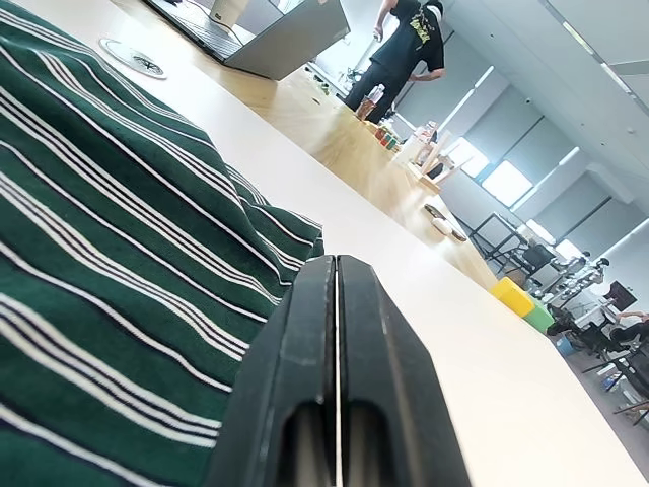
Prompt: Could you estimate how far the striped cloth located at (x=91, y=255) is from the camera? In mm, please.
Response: In camera coordinates, the striped cloth located at (x=91, y=255) has a depth of 126 millimeters.

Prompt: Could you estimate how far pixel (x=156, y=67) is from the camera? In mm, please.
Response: In camera coordinates, pixel (x=156, y=67) has a depth of 361 millimeters.

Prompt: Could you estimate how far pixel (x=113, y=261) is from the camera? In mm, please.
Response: In camera coordinates, pixel (x=113, y=261) has a depth of 132 millimeters.

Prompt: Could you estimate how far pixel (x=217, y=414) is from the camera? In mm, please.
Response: In camera coordinates, pixel (x=217, y=414) has a depth of 114 millimeters.

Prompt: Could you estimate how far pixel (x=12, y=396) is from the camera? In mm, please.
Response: In camera coordinates, pixel (x=12, y=396) has a depth of 81 millimeters.

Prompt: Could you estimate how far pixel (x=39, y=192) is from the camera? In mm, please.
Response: In camera coordinates, pixel (x=39, y=192) has a depth of 133 millimeters.

